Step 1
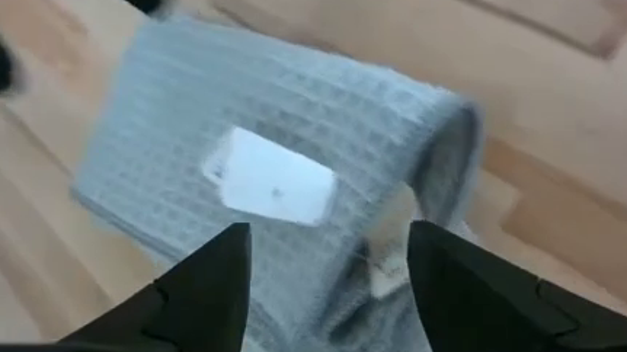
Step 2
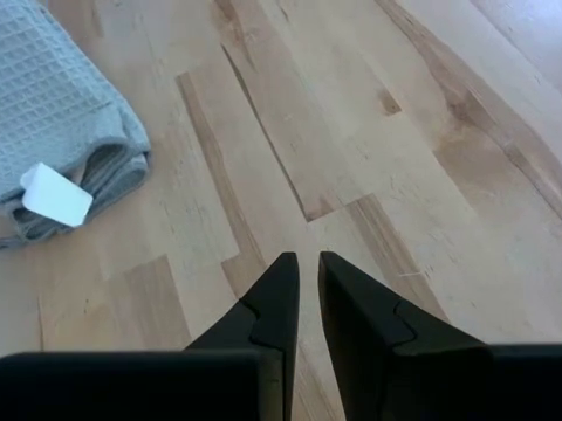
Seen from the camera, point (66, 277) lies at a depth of 24.2 centimeters.
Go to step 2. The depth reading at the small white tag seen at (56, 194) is 23.7 centimeters.
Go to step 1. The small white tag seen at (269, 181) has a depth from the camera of 14.6 centimeters.
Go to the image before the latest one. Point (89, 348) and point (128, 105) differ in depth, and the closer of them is point (89, 348).
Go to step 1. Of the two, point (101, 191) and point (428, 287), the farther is point (101, 191).
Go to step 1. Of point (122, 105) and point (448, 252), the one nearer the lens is point (448, 252).
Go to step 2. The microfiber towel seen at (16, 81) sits 23.6 centimeters from the camera.
